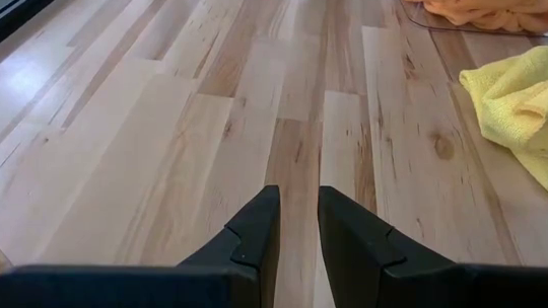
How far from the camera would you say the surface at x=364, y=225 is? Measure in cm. Roughly 7.6 cm from the viewpoint.
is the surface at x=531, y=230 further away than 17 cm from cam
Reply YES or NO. YES
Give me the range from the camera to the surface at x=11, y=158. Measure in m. About 0.262 m from the camera.
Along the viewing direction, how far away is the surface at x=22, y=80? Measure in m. Around 0.322 m.
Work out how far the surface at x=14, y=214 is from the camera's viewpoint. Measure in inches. Roughly 9.1 in from the viewpoint.
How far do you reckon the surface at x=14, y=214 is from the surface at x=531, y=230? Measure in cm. The distance is about 37.9 cm.
